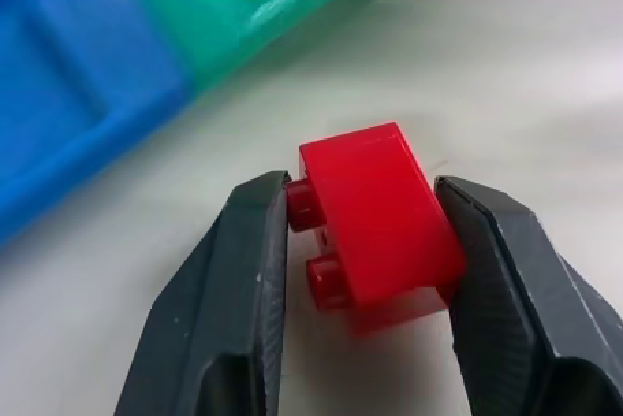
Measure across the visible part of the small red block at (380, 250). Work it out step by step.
Real size ≈ 3.3 cm
Edges: (346, 134), (402, 322)
Size in the image = √((402 − 346)² + (322 − 134)²) = 196 px
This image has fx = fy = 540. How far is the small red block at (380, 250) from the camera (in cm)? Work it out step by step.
Distance = focal length × real size / size in the image = 540 × 3.3 / 196 = 9.1 cm
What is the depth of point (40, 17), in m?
0.076
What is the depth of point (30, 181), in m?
0.077
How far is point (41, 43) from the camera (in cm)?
7.7
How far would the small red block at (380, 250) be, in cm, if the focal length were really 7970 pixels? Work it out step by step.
Distance = focal length × real size / size in the image = 7970 × 3.3 / 196 = 134.2 cm
